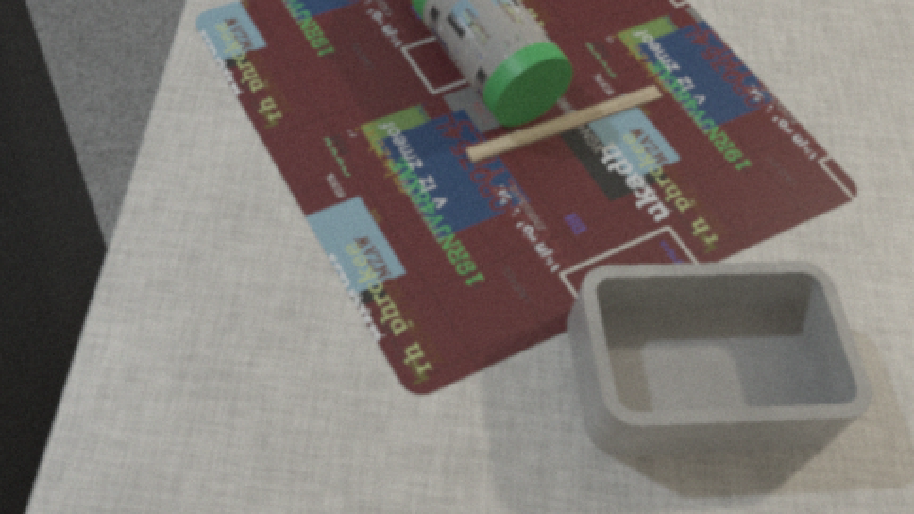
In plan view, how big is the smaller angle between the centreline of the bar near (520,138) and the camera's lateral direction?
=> 27 degrees.
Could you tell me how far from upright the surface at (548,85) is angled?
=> 0 degrees.
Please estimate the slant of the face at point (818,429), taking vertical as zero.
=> 0 degrees.
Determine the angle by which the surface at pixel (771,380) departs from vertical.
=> 90 degrees.
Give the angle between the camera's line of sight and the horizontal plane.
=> 56 degrees.
